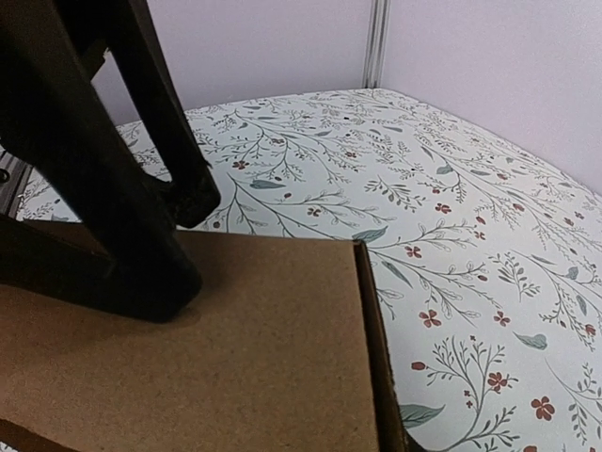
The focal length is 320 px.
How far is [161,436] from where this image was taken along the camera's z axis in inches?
1.61

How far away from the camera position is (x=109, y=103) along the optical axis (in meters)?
0.445

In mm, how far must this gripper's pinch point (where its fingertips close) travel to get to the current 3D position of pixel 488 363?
128

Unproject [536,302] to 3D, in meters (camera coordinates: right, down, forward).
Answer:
(0.175, 0.059, 0.190)

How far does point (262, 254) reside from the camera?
3.02 inches

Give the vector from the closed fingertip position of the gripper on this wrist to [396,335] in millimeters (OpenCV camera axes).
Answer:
(53, 12, 79)

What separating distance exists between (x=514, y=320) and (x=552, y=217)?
0.190 meters

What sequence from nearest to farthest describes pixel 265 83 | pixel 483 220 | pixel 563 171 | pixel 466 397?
pixel 466 397 → pixel 483 220 → pixel 563 171 → pixel 265 83

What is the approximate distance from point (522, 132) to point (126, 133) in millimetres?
643

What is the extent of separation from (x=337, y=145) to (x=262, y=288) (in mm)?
337

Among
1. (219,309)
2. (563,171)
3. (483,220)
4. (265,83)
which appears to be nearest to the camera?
(219,309)

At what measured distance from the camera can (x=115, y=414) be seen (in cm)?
4.2

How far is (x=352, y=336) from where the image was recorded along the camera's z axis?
58mm

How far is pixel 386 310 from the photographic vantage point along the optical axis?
18.7cm

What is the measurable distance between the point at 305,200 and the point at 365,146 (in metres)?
0.151

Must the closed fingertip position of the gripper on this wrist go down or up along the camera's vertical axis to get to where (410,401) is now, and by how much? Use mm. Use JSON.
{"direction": "down", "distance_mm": 37}

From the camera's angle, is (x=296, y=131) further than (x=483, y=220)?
Yes

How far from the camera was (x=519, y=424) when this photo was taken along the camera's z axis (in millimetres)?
121

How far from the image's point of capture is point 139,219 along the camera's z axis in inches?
1.76

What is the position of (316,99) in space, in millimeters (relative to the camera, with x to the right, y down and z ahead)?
(26, -225, 551)

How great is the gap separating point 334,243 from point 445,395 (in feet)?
0.406

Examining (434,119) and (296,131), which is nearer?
(296,131)

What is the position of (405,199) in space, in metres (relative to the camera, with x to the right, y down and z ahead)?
(0.098, -0.023, 0.292)

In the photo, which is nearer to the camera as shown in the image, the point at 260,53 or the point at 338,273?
the point at 338,273

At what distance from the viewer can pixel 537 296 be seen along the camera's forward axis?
0.195m

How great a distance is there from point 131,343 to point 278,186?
0.820ft

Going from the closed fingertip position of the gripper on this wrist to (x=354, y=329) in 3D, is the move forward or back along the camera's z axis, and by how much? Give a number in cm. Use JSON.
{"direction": "back", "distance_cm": 3.4}
